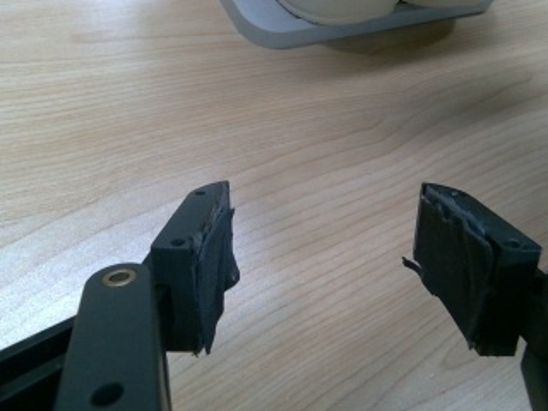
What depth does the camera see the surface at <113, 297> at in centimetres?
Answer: 6.6
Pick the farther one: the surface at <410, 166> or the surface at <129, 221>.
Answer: surface at <410, 166>
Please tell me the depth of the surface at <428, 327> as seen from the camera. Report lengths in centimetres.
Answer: 17.4
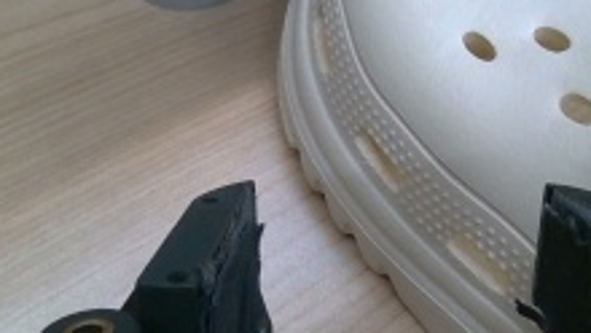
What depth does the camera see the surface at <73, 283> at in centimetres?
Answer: 16.5
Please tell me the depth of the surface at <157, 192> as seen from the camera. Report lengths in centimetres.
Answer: 17.9
